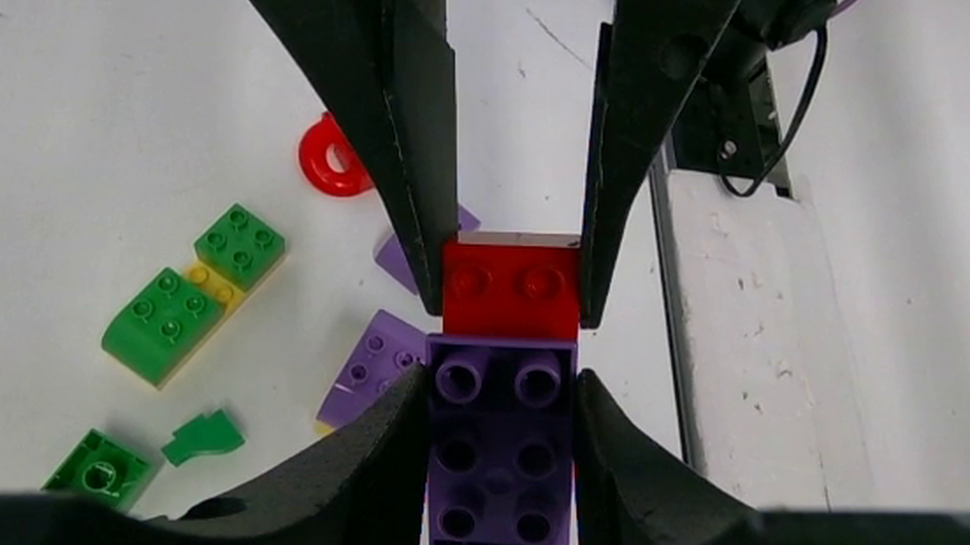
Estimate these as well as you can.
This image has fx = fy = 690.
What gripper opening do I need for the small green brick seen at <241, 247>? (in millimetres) 34 millimetres.
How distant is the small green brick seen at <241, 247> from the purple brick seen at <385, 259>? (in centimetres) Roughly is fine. 8 centimetres.
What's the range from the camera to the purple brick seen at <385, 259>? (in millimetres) 400 millimetres.
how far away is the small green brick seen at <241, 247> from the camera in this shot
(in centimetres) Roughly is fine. 35 centimetres.
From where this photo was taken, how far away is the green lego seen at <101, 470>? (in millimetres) 309 millimetres.
